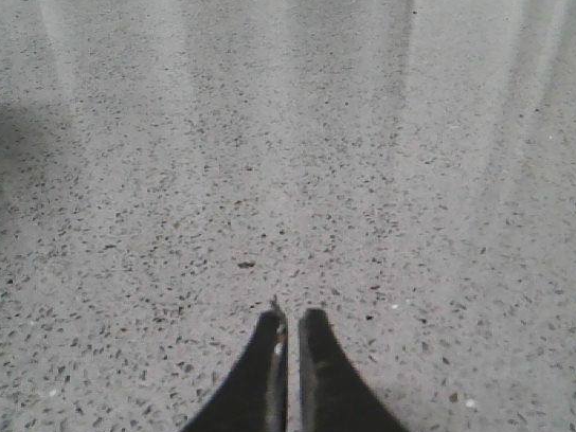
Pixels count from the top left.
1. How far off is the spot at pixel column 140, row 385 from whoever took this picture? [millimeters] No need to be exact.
153 mm
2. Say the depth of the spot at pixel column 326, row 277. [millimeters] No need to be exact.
187 mm
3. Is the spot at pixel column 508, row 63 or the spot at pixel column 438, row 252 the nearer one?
The spot at pixel column 438, row 252
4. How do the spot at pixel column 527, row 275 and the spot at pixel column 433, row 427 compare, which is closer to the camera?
The spot at pixel column 433, row 427
